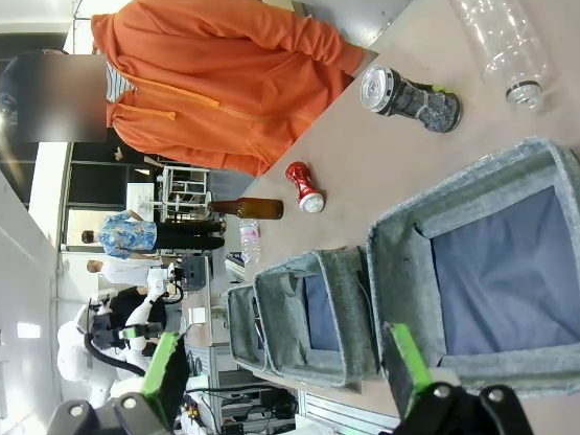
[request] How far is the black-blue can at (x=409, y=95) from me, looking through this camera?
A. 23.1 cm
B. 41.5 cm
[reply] B
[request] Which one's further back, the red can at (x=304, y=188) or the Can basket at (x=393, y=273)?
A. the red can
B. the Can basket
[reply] A
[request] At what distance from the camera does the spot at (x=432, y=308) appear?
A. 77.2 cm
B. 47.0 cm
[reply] B
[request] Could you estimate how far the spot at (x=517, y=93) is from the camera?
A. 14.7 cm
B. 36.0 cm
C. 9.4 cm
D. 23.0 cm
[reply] B
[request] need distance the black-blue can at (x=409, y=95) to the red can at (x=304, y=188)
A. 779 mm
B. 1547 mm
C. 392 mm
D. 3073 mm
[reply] C
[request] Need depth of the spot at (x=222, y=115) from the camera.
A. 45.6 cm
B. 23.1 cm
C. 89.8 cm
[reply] C
